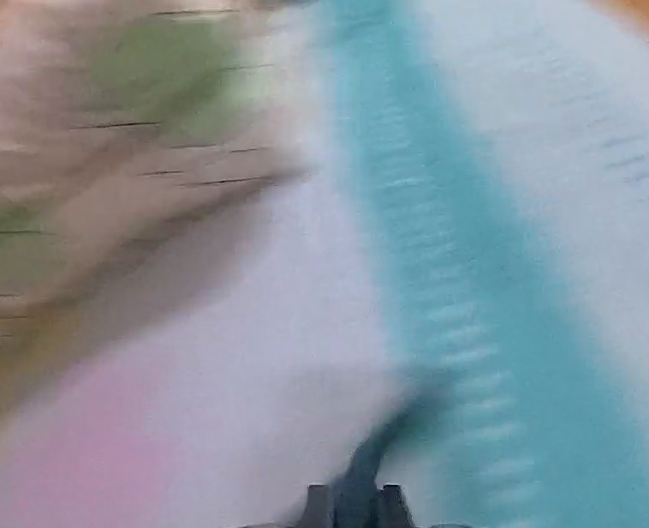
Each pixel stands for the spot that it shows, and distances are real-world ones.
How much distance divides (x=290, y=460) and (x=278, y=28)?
0.608 meters

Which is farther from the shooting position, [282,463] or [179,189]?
[179,189]

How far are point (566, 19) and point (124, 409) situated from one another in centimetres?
46.5

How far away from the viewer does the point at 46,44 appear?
0.414 metres

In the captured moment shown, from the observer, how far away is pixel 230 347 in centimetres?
42.4

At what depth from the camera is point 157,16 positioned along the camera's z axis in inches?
15.90

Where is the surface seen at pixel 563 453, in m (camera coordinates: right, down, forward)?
(0.103, 0.079, 0.251)

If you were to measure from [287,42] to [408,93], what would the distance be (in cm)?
27.7

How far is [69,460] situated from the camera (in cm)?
44.8

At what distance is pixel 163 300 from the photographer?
20.21 inches

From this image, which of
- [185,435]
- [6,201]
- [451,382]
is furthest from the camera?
[6,201]

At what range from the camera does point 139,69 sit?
0.429 metres

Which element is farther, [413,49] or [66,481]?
[413,49]

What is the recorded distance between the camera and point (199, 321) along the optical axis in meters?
0.466

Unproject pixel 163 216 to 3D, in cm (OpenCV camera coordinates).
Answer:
(-13.3, -4.2, 51.7)

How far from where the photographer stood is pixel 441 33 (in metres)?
0.557

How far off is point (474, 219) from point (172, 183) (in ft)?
0.807
